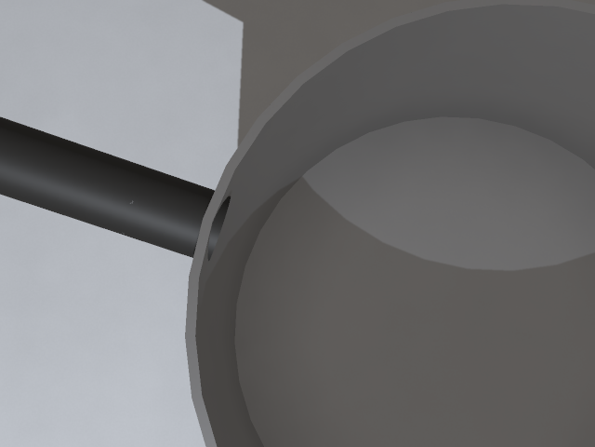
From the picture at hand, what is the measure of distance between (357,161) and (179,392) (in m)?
0.125

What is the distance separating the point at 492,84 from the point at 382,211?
72 millimetres

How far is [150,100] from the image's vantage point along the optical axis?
36.9 centimetres

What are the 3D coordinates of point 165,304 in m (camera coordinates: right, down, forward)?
(-0.056, 0.035, 0.355)

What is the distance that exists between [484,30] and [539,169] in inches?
4.13

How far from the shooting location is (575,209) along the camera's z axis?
1.173 feet

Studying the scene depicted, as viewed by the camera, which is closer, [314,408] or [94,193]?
[94,193]

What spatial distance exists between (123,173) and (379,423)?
164 millimetres

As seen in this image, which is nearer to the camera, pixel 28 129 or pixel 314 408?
pixel 28 129

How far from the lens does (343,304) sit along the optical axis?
13.82 inches

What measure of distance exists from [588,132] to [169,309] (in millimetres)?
189

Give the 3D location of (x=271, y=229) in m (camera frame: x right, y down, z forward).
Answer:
(-0.011, 0.003, 0.356)

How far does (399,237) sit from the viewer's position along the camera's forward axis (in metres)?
0.356

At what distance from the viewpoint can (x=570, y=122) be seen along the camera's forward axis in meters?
0.337

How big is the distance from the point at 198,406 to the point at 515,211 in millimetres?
182

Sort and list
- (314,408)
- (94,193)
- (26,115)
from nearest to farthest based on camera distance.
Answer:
(94,193) < (314,408) < (26,115)

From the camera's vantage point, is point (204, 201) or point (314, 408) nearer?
point (204, 201)

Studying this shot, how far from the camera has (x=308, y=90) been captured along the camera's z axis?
0.260m

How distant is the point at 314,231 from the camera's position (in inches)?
14.01

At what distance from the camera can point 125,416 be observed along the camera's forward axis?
0.348m

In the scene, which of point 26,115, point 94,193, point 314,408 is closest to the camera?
point 94,193

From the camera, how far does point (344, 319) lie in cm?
35.0

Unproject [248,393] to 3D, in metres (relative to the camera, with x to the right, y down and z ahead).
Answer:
(-0.020, 0.071, 0.345)
